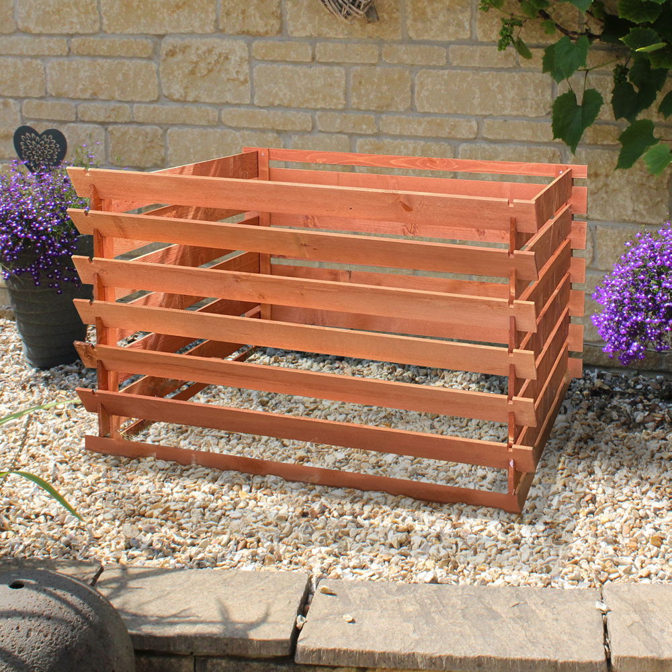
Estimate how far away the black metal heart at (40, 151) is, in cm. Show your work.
Edge pixels: (14, 145), (67, 145)
True size ≈ 29.4 cm
Size in the image = 67 − 14 = 53 px
Focal length ≈ 790 px
Distance from the camera = focal length × true size / size in the image = 790 × 29.4 / 53 = 438.2 cm
